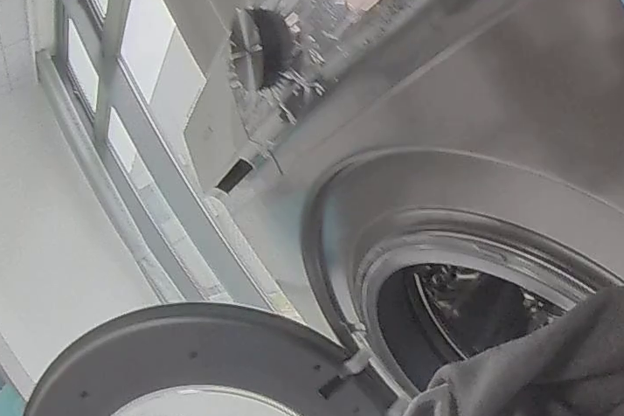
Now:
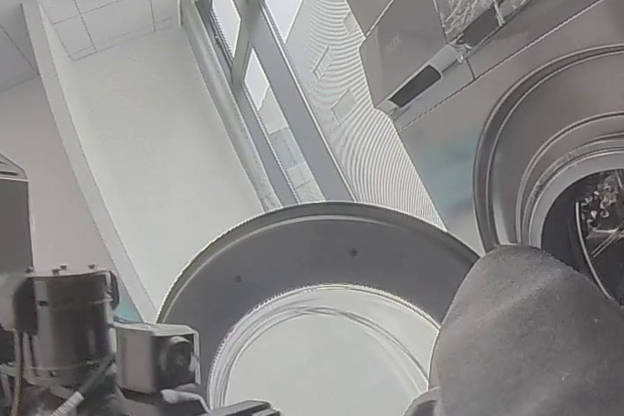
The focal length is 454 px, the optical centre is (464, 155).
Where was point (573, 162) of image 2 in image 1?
[386, 254]
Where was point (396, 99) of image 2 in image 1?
[221, 186]
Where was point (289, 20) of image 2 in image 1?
[155, 64]
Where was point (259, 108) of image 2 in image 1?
[125, 164]
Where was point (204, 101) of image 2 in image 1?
[68, 163]
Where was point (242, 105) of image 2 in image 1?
[107, 162]
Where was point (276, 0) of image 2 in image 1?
[133, 50]
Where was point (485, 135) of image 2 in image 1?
[305, 225]
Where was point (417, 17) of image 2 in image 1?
[222, 110]
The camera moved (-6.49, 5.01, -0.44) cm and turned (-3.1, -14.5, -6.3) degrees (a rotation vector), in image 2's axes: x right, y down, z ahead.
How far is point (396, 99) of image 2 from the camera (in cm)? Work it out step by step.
In image 1: (221, 186)
Lens distortion: too large to triangulate
Depth by eye ~ 52.2 cm
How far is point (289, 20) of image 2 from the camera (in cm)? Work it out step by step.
In image 1: (155, 64)
Lens distortion: too large to triangulate
Depth by eye ~ 247.0 cm
